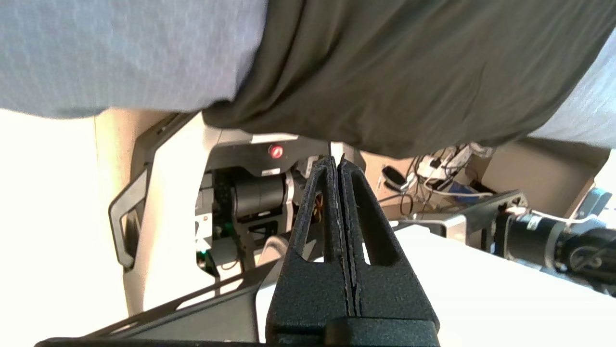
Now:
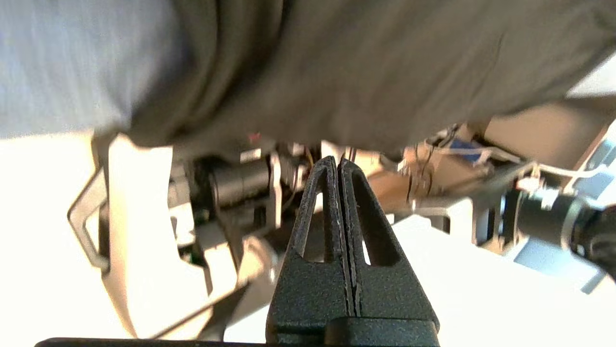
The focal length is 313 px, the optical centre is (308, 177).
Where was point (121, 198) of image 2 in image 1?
[157, 195]
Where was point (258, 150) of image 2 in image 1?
[277, 169]
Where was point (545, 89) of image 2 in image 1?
[523, 122]
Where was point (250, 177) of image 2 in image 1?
[267, 193]
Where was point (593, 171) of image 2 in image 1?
[584, 219]
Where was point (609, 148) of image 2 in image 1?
[597, 196]
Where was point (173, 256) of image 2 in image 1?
[191, 260]
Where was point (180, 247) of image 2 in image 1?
[198, 253]
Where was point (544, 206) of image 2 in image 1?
[529, 226]
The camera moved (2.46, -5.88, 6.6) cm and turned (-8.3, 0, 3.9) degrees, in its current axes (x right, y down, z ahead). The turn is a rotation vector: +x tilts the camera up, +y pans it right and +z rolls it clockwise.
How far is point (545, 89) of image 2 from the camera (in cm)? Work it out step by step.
Same point in image 1: (523, 122)
Lens distortion: small
Corrected for the turn = (523, 122) rotated by (8.3, 0, -3.9) degrees = (526, 58)
Shift in y = 58 − 89 = -31 px
Pixels from centre = 58 − 177 = -119 px
Depth = (focal length × move down − pixels from centre × move ahead) / shift = (313 × (-5.88) − (-119) × 6.6) / (-31) = (-1840.44 − (-785.4)) / (-31) = -1055.04 / (-31) = 34.0 cm
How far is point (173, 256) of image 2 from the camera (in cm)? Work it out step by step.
Same point in image 1: (191, 260)
Lens distortion: small
Corrected for the turn = (191, 260) rotated by (8.3, 0, -3.9) degrees = (199, 220)
Shift in y = 220 − 256 = -36 px
Pixels from centre = 220 − 177 = 43 px
Depth = (focal length × move down − pixels from centre × move ahead) / shift = (313 × (-5.88) − 43 × 6.6) / (-36) = (-1840.44 − 283.8) / (-36) = -2124.24 / (-36) = 59.0 cm
